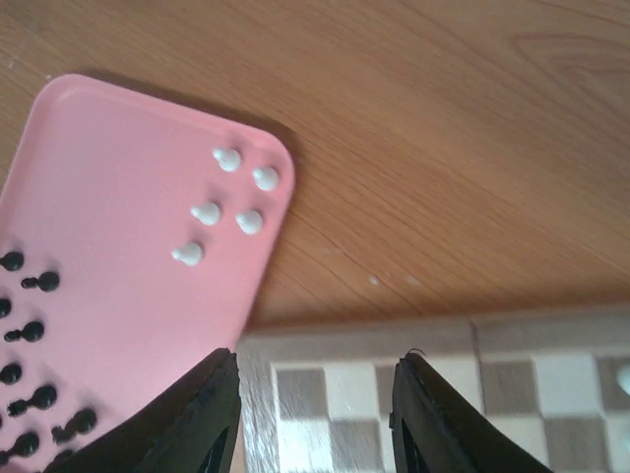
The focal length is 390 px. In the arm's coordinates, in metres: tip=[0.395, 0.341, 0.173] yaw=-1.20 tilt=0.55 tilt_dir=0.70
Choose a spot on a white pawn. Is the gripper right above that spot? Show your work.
White pawn: pixel (191, 253)
Going straight down, the gripper lands at: (369, 305)
Error right in the picture ~ -0.123 m
Error up in the picture ~ 0.033 m
Picture right, in the arm's axes = (cos(yaw), sin(yaw)) = (cos(-1.20), sin(-1.20)) = (0.362, -0.932)
Picture up, in the arm's axes = (-sin(yaw), cos(yaw)) = (0.932, 0.362)
Move = error right * picture right + error up * picture up = -0.123 * (0.362, -0.932) + 0.033 * (0.932, 0.362) = (-0.014, 0.127) m
Target = tip + move = (0.395, 0.341) + (-0.014, 0.127) = (0.381, 0.468) m
Distance to move = sqrt((-0.014)**2 + 0.127**2) = 0.128 m
Lined up (within 0.02 m)? 0.128 >= 0.02, so no
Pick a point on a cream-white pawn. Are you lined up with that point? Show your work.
Cream-white pawn: pixel (250, 221)
Going straight down, the gripper lands at: (369, 305)
Error right in the picture ~ -0.079 m
Error up in the picture ~ 0.055 m
Picture right, in the arm's axes = (cos(yaw), sin(yaw)) = (cos(-1.20), sin(-1.20)) = (0.362, -0.932)
Picture up, in the arm's axes = (-sin(yaw), cos(yaw)) = (0.932, 0.362)
Move = error right * picture right + error up * picture up = -0.079 * (0.362, -0.932) + 0.055 * (0.932, 0.362) = (0.023, 0.094) m
Target = tip + move = (0.395, 0.341) + (0.023, 0.094) = (0.418, 0.435) m
Distance to move = sqrt(0.023**2 + 0.094**2) = 0.097 m
Lined up (within 0.02 m)? 0.097 >= 0.02, so no
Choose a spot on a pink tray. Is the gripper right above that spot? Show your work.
Pink tray: pixel (114, 163)
Going straight down, the gripper lands at: (369, 305)
Error right in the picture ~ -0.191 m
Error up in the picture ~ 0.101 m
Picture right, in the arm's axes = (cos(yaw), sin(yaw)) = (cos(-1.20), sin(-1.20)) = (0.362, -0.932)
Picture up, in the arm's axes = (-sin(yaw), cos(yaw)) = (0.932, 0.362)
Move = error right * picture right + error up * picture up = -0.191 * (0.362, -0.932) + 0.101 * (0.932, 0.362) = (0.025, 0.215) m
Target = tip + move = (0.395, 0.341) + (0.025, 0.215) = (0.420, 0.556) m
Distance to move = sqrt(0.025**2 + 0.215**2) = 0.216 m
Lined up (within 0.02 m)? 0.216 >= 0.02, so no
